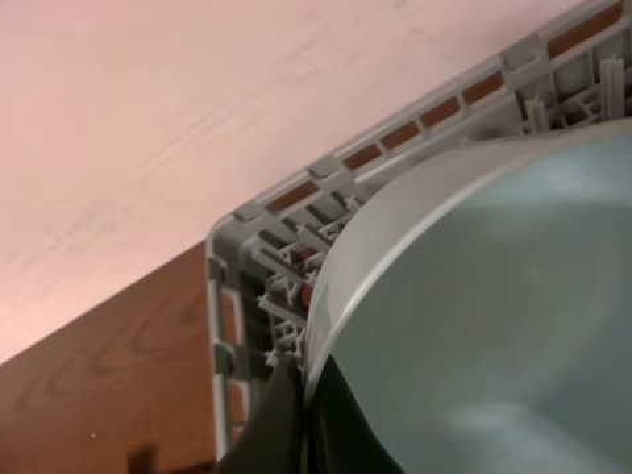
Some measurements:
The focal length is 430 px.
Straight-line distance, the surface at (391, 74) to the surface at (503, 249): 36 cm.
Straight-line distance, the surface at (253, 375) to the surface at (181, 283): 24 cm.
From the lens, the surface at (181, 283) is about 59 cm away.
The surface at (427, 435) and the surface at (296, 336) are 31 cm apart.
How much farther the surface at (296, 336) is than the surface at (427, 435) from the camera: 30 cm.
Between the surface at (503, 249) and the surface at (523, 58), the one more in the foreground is the surface at (503, 249).
